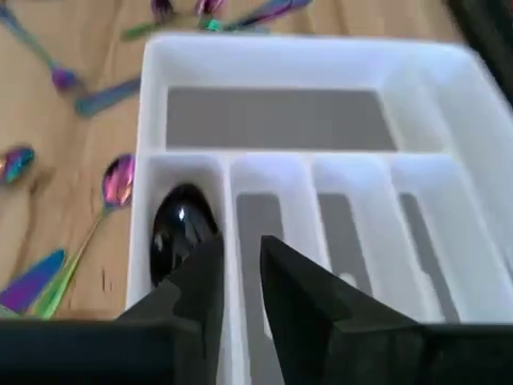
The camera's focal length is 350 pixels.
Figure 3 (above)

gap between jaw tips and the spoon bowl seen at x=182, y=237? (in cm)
The spoon bowl seen at x=182, y=237 lies roughly 13.1 cm from the fingertips.
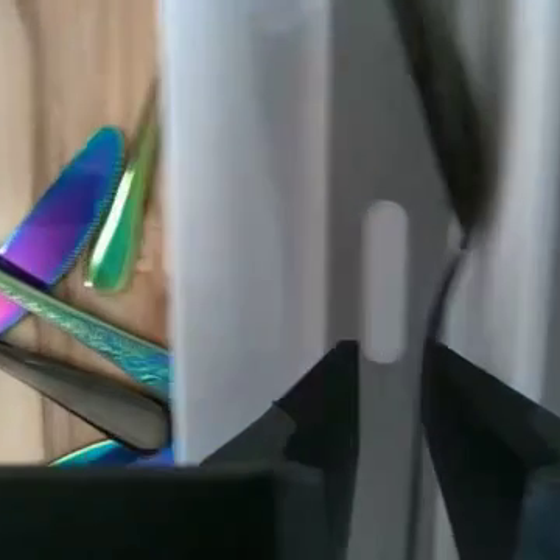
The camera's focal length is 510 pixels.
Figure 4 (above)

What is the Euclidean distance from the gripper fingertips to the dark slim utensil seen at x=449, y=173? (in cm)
The distance separating the dark slim utensil seen at x=449, y=173 from the fingertips is 5.1 cm.
